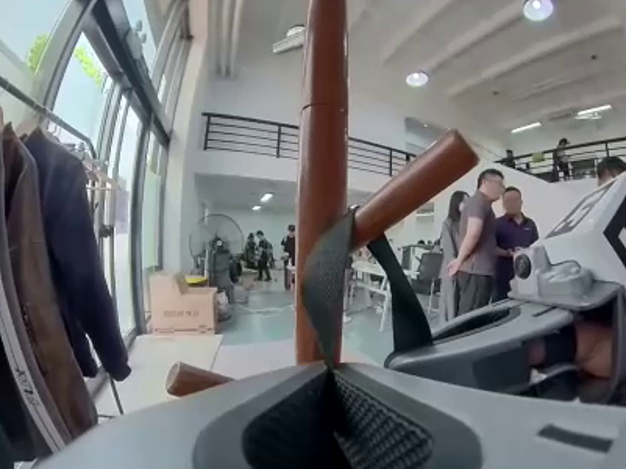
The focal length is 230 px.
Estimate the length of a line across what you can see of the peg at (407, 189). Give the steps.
Real size ≈ 1.6 cm
Edges: (396, 176), (421, 206)
Apparent size = √((421 - 396)² + (206 - 176)²) = 39 px
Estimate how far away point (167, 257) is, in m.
3.099
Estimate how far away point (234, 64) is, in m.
4.136
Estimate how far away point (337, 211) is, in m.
0.131
